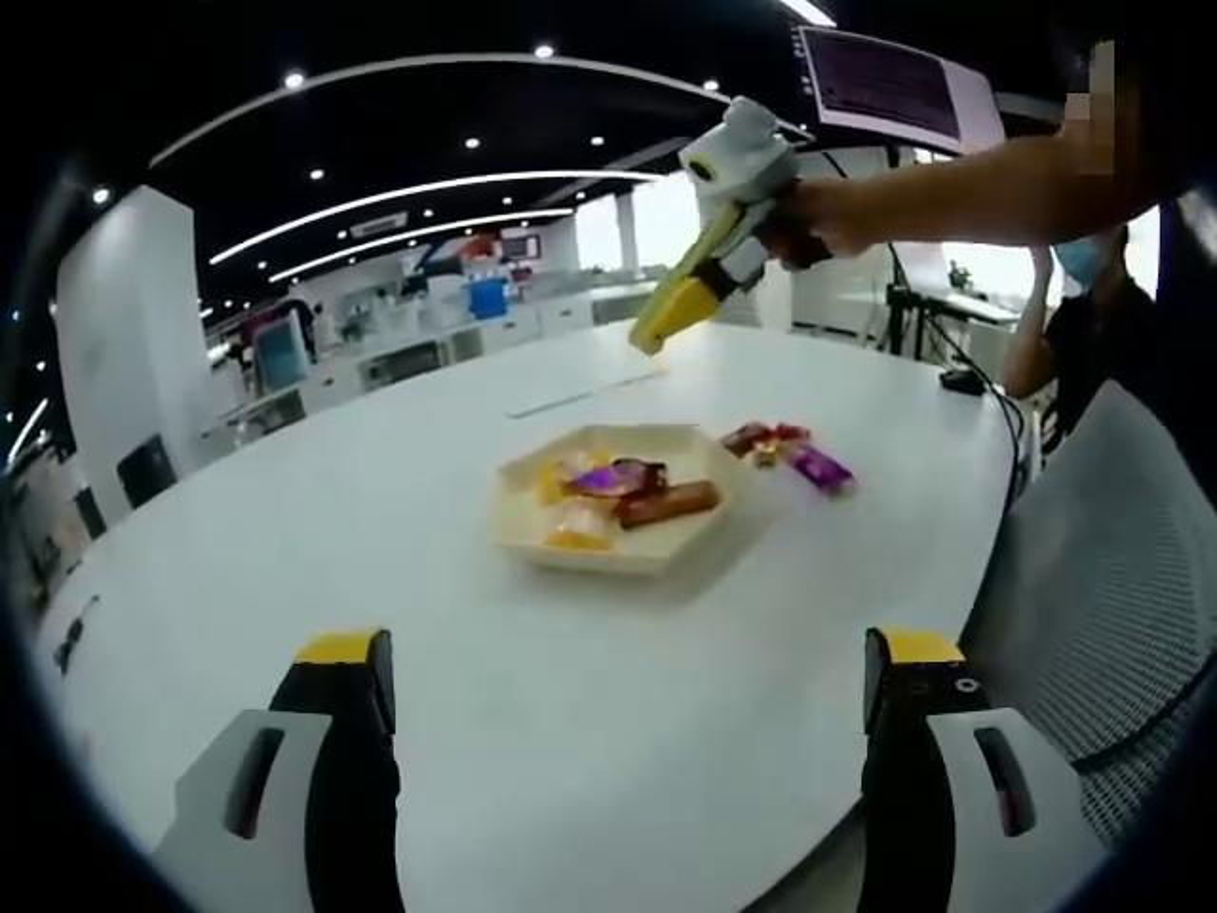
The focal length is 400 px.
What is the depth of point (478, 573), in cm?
28.5
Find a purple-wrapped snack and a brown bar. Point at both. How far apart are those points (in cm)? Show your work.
Purple-wrapped snack: at (609, 476), depth ≈ 33.1 cm
Brown bar: at (668, 503), depth ≈ 31.3 cm
Gap across the image ≈ 5.1 cm
Depth gap = 33.1 − 31.3 = 1.8 cm
Distance = √(gap across the image² + depth gap²) = √(5.1² + 1.8²) = 5.4 cm
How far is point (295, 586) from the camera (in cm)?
26.8
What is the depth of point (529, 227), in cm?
589.5
